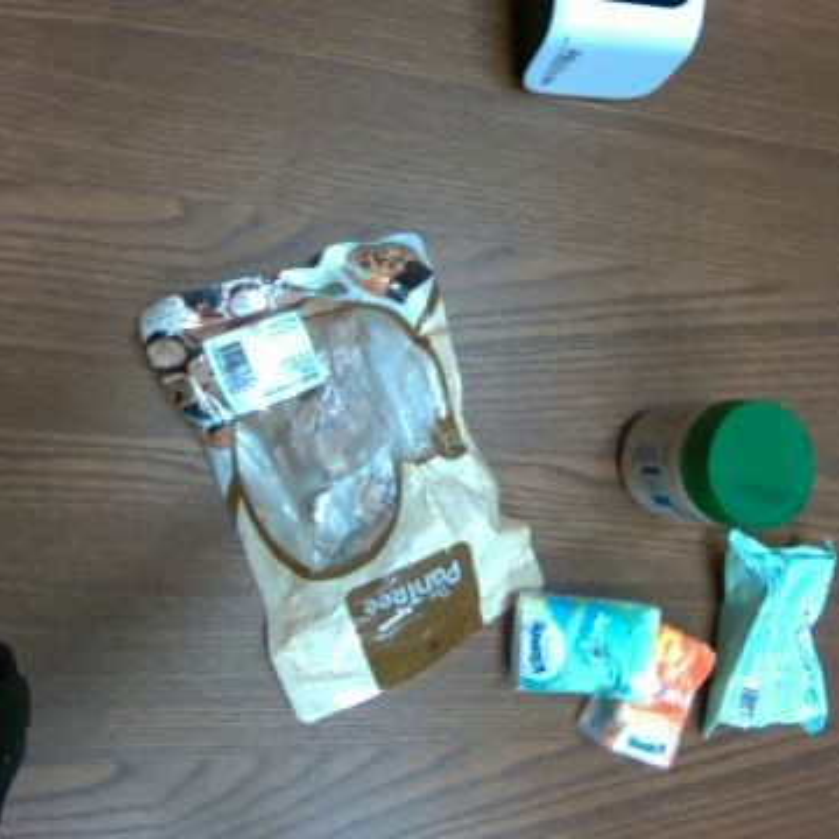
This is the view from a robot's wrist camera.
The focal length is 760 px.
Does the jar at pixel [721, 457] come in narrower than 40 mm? No
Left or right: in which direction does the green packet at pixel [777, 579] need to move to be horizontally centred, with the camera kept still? left
